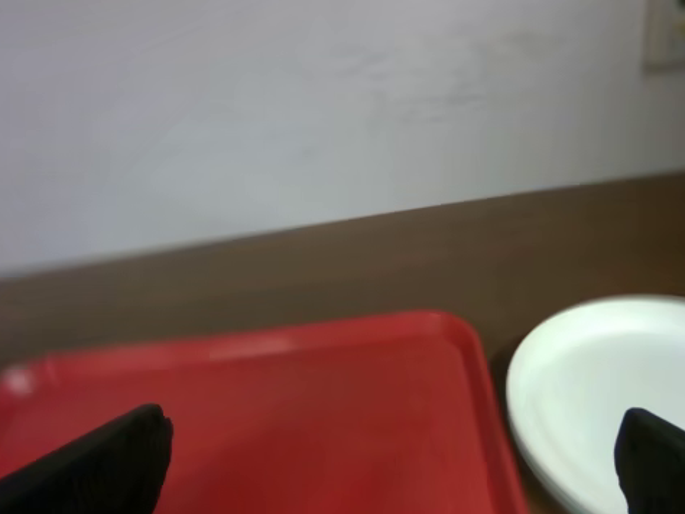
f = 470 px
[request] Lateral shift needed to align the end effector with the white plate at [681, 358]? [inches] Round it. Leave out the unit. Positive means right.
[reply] 8
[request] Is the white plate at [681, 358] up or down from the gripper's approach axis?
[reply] down
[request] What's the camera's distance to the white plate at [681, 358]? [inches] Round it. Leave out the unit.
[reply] 13
